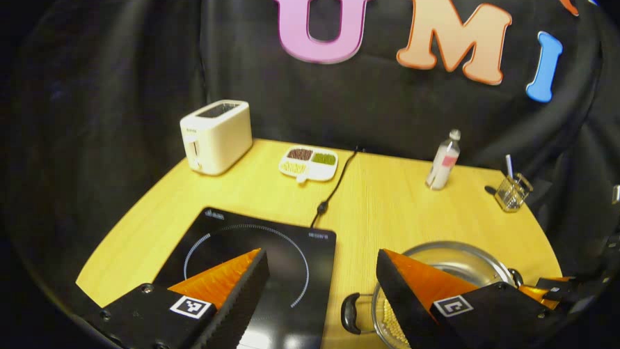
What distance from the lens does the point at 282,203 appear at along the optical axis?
49.5 cm

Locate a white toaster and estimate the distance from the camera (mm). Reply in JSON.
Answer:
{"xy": [216, 135], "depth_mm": 510}

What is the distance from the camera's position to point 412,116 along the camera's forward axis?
24.49 inches

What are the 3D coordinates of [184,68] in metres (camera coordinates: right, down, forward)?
(-0.452, -0.405, 0.608)

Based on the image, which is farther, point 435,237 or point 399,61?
point 399,61

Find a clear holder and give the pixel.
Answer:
(513,191)

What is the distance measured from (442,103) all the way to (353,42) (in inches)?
13.35

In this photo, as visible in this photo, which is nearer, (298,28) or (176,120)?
(298,28)

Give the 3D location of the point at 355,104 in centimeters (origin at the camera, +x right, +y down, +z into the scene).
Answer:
(14.1, -24.2, 64.3)

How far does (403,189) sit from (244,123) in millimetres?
501

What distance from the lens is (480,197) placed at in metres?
0.510

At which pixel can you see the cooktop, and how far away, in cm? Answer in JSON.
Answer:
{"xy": [287, 313], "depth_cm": 23.9}

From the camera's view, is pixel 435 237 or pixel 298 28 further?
pixel 298 28

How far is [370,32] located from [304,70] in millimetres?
240

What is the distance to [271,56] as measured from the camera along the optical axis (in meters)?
0.604

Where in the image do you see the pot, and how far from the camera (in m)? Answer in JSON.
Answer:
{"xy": [458, 253], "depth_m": 0.321}

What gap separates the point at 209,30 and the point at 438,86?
794mm

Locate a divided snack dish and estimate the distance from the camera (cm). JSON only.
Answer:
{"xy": [308, 163], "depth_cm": 61.6}

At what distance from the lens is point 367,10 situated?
433mm

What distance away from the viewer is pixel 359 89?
60.9 centimetres

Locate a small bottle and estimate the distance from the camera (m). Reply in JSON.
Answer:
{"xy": [444, 161], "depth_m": 0.493}

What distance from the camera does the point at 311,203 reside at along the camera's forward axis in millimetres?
499

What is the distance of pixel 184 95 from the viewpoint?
0.663m
